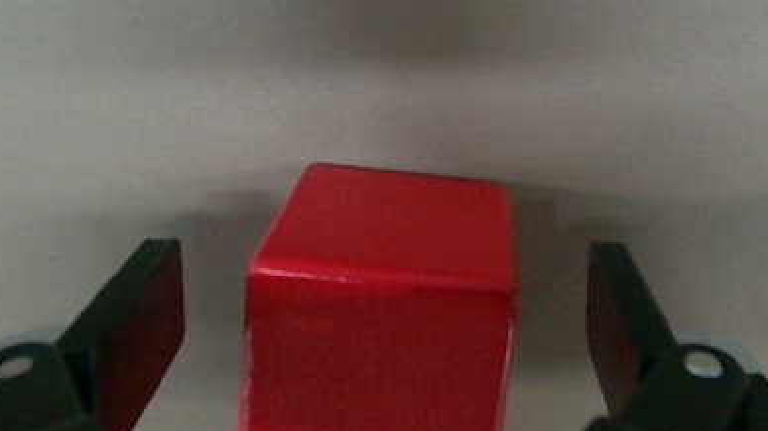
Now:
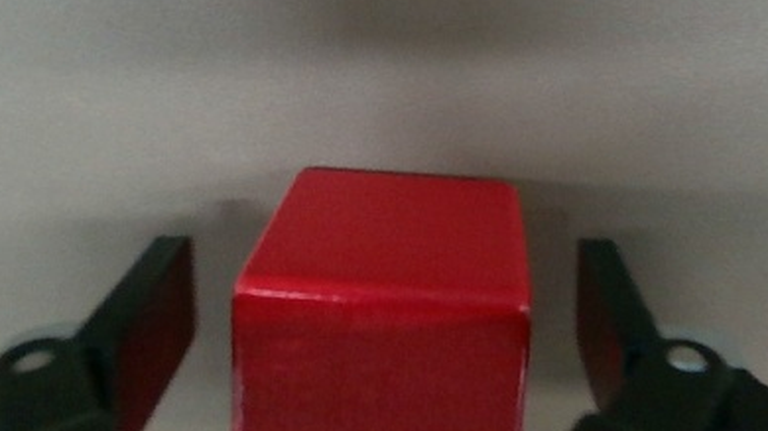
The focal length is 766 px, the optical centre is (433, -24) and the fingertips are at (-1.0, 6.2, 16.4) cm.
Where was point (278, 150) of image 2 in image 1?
[287, 147]
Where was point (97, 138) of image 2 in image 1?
[116, 131]
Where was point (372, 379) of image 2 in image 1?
[371, 354]
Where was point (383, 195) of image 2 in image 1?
[383, 191]
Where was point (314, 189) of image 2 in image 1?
[320, 183]
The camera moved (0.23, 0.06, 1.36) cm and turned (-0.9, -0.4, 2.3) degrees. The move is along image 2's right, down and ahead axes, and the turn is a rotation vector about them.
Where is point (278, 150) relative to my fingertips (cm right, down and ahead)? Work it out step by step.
Match in image 1: (287, 147)
Lens distortion: small
Corrected for the turn = (287, 147) rotated by (0.9, 0.4, -2.3) degrees = (300, 140)
Disparity in x = 300 - 278 = 22 px
Pixels from centre = 300 - 433 = -133 px
Depth = (focal length · move right - pixels from centre · move ahead) / disparity = (766 · 0.23 - (-133) · 1.36) / 22 = (176.18 - (-180.88)) / 22 = 357.06 / 22 = 16.2 cm
Right of the camera = (x - centre x) · depth / focal length = (278 - 433) · 16.2 / 766 = -3.3 cm
Down from the camera = (y - centre y) · depth / focal length = (150 - (-24)) · 16.2 / 766 = 3.7 cm
From the fingertips = (right, down, depth) - fingertips = (-3.3, 3.7, 16.2) - (-1.0, 6.2, 16.4) = (-2.3, -2.5, -0.2) cm
Is that point where the fingertips would close? no
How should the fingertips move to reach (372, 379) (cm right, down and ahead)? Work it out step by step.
Match in image 1: (371, 354)
Lens distortion: small
Corrected for the turn = (371, 354) rotated by (0.9, 0.4, -2.3) degrees = (392, 341)
Disparity in y = 341 - 379 = -38 px
Pixels from centre = 341 - (-24) = 365 px
Depth = (focal length · move down - pixels from centre · move ahead) / disparity = (766 · 0.06 - 365 · 1.36) / (-38) = (45.96 - 496.4) / (-38) = -450.44 / (-38) = 11.9 cm
Right of the camera = (x - centre x) · depth / focal length = (372 - 433) · 11.9 / 766 = -0.9 cm
Down from the camera = (y - centre y) · depth / focal length = (379 - (-24)) · 11.9 / 766 = 6.3 cm
From the fingertips = (right, down, depth) - fingertips = (-0.9, 6.3, 11.9) - (-1.0, 6.2, 16.4) = (0.1, 0.1, -4.5) cm
Is that point where the fingertips would close? maybe
